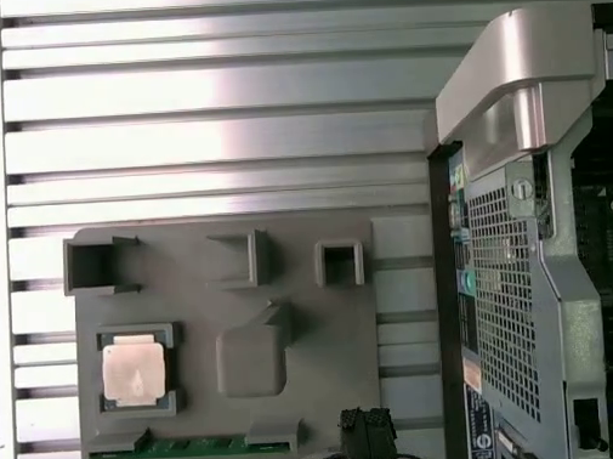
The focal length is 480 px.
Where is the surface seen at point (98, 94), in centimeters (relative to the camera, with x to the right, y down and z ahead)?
(-15.6, -10.2, 37.2)

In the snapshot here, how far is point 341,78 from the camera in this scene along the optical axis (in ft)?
1.195

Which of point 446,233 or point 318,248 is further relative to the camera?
point 446,233

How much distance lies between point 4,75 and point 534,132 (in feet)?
1.247

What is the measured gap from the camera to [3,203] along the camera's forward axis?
372mm

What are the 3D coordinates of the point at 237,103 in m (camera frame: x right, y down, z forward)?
(-0.052, -0.094, 0.367)

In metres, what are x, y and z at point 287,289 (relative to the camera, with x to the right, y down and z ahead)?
(-0.014, 0.044, 0.353)

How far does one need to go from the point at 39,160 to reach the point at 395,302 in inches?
11.30

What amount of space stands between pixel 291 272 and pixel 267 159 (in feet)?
0.283

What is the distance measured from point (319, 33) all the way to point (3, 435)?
381 mm

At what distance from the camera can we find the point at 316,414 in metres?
0.347

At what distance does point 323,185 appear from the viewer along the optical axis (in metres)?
0.361

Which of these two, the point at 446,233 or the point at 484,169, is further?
the point at 446,233

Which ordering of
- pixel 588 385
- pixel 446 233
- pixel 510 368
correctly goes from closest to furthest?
pixel 588 385, pixel 510 368, pixel 446 233

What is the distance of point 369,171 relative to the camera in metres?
0.360

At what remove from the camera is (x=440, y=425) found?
13.66 inches

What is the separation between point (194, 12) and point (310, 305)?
0.782ft

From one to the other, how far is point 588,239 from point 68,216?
379 millimetres

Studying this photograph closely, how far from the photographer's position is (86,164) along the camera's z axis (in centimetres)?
37.0

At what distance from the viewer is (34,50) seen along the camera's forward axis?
37.7cm

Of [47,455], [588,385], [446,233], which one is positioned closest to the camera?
[588,385]

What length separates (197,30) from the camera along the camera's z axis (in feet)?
1.217

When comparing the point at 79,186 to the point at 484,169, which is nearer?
the point at 484,169
